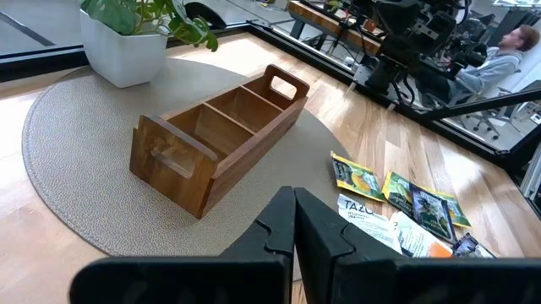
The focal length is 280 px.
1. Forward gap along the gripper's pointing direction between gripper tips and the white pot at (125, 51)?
About 217 millimeters along the axis.
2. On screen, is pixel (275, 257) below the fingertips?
Yes.
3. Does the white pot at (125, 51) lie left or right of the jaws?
My answer: left.
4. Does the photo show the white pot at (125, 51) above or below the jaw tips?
The white pot at (125, 51) appears above the jaw tips in the photo.
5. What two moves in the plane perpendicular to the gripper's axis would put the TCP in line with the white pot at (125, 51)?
Shift 170 millimeters left and 61 millimeters up.
